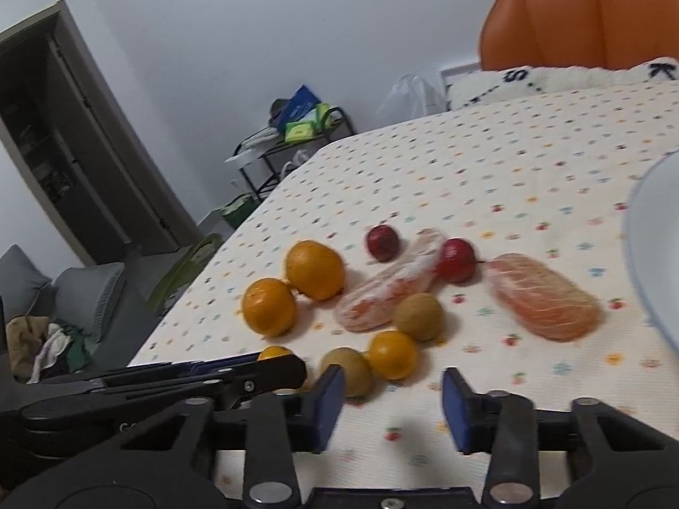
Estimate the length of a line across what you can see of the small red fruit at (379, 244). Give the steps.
Physical span ≈ 2.3 cm
Edges: (368, 250), (398, 235)
Apparent span = √((398 − 368)² + (250 − 235)²) = 34 px
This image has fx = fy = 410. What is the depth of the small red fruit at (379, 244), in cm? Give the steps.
Depth = focal length × physical span / apparent span = 410 × 2.3 / 34 = 27.7 cm
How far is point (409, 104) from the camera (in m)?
1.491
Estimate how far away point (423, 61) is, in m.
1.583
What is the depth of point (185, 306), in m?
0.363
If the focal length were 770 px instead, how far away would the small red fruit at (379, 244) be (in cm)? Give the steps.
Depth = focal length × physical span / apparent span = 770 × 2.3 / 34 = 52.1 cm
